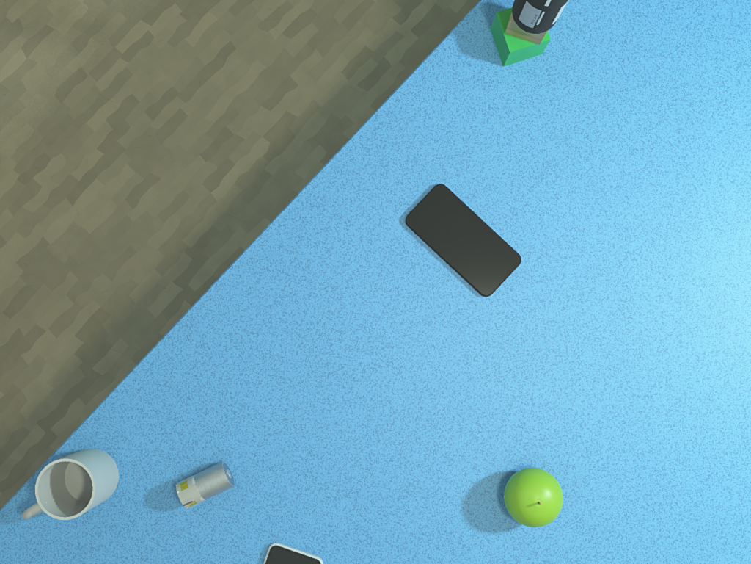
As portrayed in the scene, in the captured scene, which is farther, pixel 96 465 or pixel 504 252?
pixel 504 252

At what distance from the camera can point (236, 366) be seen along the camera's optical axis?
99.8 cm

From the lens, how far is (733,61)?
1.023 meters

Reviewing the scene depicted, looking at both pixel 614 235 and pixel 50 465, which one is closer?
pixel 50 465

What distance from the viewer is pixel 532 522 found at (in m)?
0.932

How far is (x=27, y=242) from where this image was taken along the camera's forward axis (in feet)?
5.469

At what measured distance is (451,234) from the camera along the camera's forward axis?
100.1cm

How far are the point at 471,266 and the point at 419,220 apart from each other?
0.086 meters

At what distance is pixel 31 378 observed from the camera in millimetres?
1649

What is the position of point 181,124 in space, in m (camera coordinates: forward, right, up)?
(1.683, -0.402, 0.326)

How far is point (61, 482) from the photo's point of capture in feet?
3.196

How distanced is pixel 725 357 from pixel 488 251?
31.9 centimetres

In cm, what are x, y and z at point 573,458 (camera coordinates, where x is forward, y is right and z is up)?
(99.1, 24.1, -21.5)

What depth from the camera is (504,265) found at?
99.8 cm

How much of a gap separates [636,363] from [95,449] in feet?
2.195

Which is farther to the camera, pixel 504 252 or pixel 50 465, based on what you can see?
pixel 504 252

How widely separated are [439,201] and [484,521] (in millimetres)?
393
